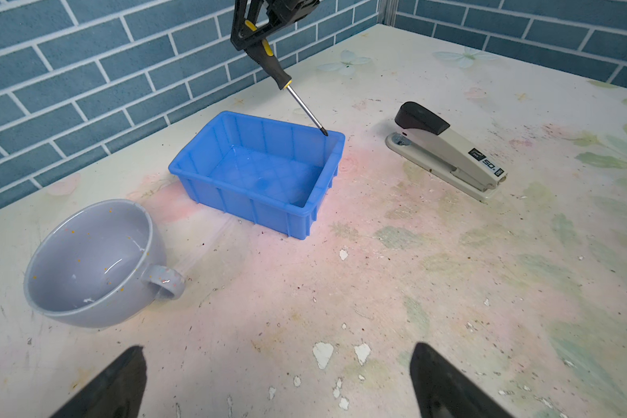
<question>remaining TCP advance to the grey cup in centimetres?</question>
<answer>Approximately 18 centimetres.</answer>
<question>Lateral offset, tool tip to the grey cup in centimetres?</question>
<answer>Left by 21 centimetres.</answer>
